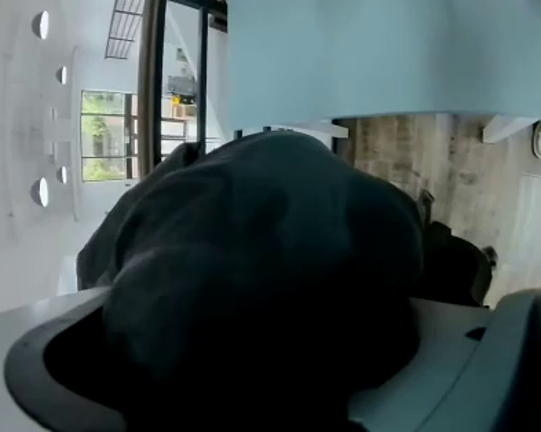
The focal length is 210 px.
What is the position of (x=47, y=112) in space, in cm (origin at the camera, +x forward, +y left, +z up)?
(306.6, 588.7, 268.8)

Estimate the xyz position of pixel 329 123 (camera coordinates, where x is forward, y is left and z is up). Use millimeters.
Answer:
(1101, -346, 502)

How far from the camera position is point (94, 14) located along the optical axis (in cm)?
247.1

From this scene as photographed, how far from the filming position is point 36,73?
2276 mm

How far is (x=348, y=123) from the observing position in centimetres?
112.5

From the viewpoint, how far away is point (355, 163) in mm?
1152

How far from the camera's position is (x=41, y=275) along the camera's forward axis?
232.5 centimetres

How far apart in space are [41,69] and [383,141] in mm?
7231

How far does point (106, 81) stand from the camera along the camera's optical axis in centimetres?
456.6

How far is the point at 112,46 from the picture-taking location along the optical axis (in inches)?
151.49

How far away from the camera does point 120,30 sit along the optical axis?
339.4cm

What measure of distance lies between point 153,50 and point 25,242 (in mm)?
5304

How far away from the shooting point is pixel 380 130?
3.335ft

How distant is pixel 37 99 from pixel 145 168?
6333 millimetres

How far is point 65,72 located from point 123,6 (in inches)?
105.94

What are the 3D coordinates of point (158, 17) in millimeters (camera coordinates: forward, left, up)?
(436, 338, 672)
